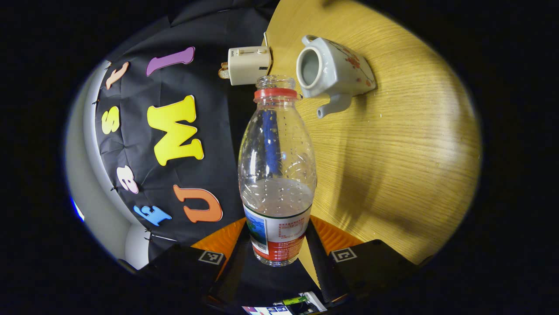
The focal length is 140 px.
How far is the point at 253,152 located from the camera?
0.291ft

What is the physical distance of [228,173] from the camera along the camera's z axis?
1.981ft

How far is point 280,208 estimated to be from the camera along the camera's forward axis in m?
0.09

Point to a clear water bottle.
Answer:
[277, 175]

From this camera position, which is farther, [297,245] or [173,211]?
[173,211]

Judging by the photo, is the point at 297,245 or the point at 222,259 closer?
the point at 222,259

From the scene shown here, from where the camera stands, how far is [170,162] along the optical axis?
1.722 feet

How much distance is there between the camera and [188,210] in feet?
2.07

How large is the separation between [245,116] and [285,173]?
20.24 inches

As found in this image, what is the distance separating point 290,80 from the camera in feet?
0.28

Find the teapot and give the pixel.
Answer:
[336, 70]

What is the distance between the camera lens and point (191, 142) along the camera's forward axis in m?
0.51

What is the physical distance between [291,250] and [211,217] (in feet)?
2.39

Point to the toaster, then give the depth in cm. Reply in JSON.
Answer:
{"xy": [249, 64], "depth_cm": 31.7}

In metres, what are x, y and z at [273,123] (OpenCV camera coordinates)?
(-0.003, -0.027, 0.086)

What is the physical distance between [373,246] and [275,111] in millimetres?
125

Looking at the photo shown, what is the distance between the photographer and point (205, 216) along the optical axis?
0.66 metres

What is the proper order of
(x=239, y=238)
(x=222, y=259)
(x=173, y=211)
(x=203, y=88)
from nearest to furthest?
(x=222, y=259)
(x=239, y=238)
(x=203, y=88)
(x=173, y=211)

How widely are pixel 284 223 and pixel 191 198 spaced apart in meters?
0.72

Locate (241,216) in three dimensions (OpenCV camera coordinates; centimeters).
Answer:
(-20.3, 34.5, 68.0)
